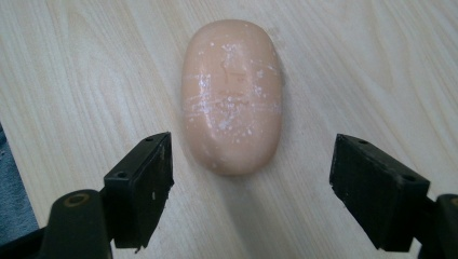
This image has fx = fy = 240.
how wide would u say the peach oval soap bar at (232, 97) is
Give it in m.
0.055
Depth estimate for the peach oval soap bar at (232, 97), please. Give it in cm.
12.6
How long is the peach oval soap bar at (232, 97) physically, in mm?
90
